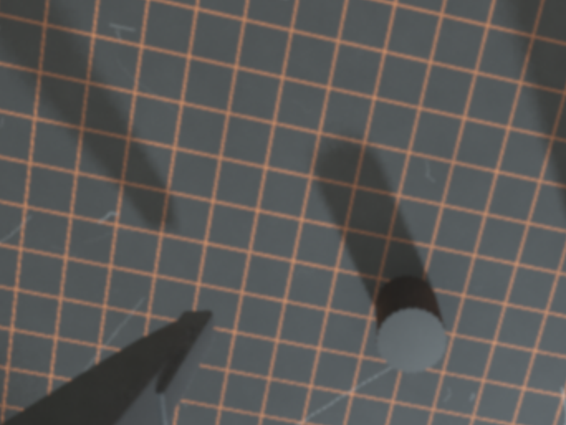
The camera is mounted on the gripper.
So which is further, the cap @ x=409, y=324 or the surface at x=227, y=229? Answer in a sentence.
Out of the cap @ x=409, y=324 and the surface at x=227, y=229, the one further from the camera is the surface at x=227, y=229.
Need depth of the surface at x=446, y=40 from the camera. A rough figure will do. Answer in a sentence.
The surface at x=446, y=40 lies at roughly 13 cm from the camera.
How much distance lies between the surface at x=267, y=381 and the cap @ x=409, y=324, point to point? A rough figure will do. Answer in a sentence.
Taking depth into account, the surface at x=267, y=381 and the cap @ x=409, y=324 are 5 cm apart.
